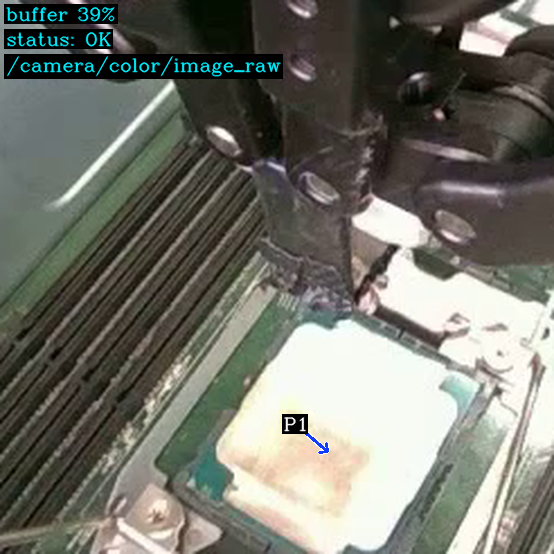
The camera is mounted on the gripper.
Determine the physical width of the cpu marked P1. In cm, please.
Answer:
Around 4.3 centimetres across.
